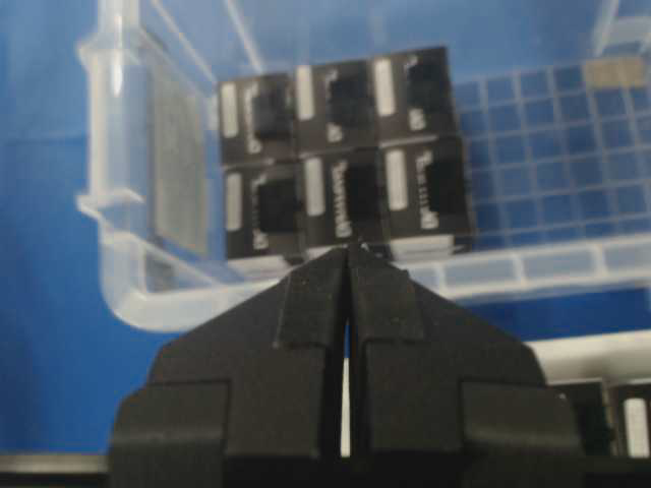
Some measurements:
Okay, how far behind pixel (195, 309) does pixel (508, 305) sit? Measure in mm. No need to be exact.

~123 mm

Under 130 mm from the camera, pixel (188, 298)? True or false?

False

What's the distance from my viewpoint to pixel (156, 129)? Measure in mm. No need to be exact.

~339 mm

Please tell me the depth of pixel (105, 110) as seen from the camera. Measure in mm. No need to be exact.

~311 mm

